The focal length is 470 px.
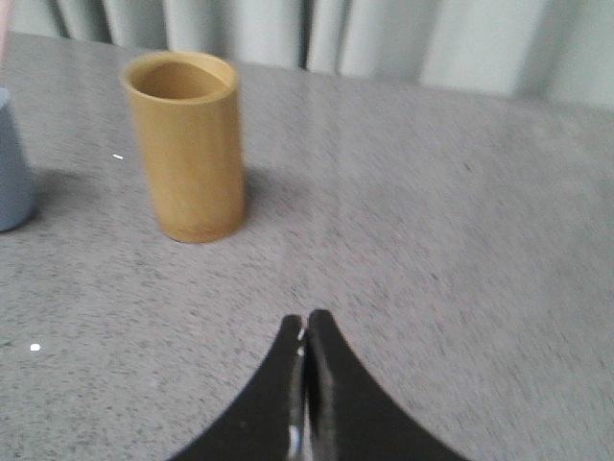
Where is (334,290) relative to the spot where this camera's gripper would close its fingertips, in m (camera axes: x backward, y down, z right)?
(-0.250, 0.023, 0.021)

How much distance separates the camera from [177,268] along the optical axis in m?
0.371

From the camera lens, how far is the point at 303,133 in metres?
0.539

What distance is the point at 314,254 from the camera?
393 mm

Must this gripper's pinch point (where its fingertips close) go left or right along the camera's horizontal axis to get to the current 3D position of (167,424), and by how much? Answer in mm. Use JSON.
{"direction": "left", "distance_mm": 83}

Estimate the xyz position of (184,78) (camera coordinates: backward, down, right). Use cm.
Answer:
(-37.3, -11.1, -9.4)

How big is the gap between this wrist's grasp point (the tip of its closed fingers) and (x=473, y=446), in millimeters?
218

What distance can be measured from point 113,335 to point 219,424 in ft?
0.926

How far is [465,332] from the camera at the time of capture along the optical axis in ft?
1.130

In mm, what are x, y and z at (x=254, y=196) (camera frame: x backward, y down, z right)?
(-446, -22, -46)

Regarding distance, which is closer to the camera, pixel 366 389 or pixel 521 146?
pixel 366 389

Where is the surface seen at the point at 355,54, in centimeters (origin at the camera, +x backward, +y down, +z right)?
(-64.6, -22.5, 7.0)

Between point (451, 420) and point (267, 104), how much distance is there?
1.367 ft

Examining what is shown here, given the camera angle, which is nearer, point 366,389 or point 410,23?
point 366,389

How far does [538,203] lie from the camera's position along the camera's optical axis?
1.542ft

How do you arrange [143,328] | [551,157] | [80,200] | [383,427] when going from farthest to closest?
1. [551,157]
2. [80,200]
3. [143,328]
4. [383,427]

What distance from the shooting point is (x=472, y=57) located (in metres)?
0.647

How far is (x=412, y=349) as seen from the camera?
0.331m

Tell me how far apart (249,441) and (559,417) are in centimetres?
30.5

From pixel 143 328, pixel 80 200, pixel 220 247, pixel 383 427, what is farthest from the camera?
pixel 80 200

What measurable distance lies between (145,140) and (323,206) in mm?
175

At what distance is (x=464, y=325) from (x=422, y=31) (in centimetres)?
45.0

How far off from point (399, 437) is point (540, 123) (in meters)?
0.619

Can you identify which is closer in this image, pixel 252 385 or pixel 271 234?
pixel 252 385

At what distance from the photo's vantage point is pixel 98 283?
35.4 cm

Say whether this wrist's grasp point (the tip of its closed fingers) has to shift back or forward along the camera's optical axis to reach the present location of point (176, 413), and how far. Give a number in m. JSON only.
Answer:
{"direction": "forward", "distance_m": 0.168}

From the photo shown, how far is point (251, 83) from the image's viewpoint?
24.52 inches
